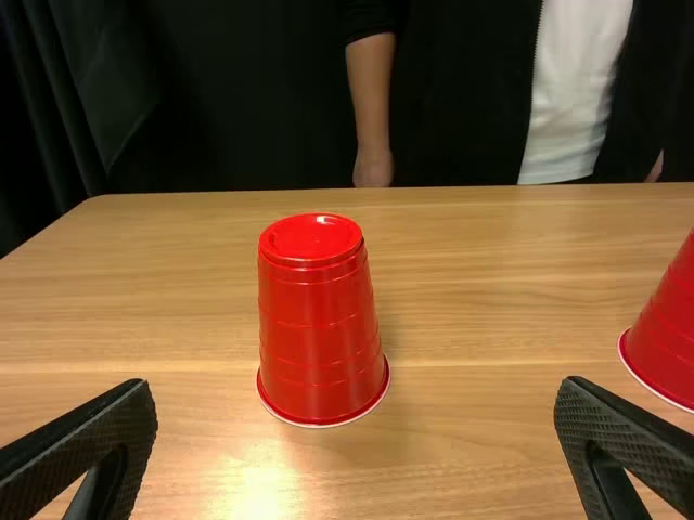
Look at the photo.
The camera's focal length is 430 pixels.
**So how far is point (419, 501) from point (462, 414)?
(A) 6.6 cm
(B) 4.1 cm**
A

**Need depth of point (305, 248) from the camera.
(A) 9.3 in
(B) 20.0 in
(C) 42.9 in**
A

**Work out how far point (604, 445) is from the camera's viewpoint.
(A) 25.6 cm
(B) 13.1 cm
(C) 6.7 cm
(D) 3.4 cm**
C

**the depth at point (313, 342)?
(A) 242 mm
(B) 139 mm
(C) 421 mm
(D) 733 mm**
A

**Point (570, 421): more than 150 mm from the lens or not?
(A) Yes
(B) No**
B

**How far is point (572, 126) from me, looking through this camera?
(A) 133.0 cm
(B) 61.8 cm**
B

